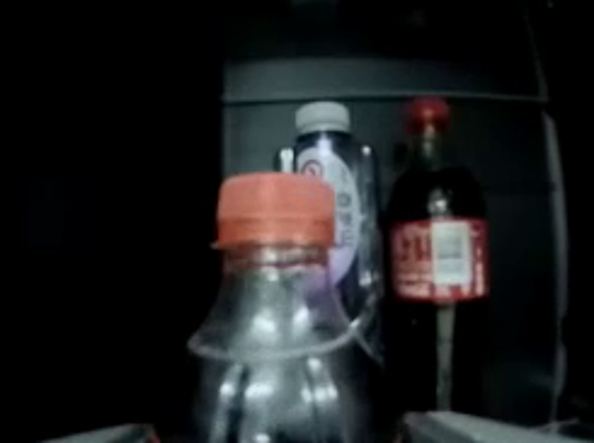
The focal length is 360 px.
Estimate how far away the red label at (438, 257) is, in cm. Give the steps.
True size ≈ 5.0 cm
Edges: (437, 219), (441, 301)
Size in the image = √((441 − 437)² + (301 − 219)²) = 82 px
Depth = focal length × true size ÷ size in the image = 360 × 5.0 ÷ 82 = 22.0 cm
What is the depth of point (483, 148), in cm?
27.3
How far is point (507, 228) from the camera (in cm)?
26.5
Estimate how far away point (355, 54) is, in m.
0.288
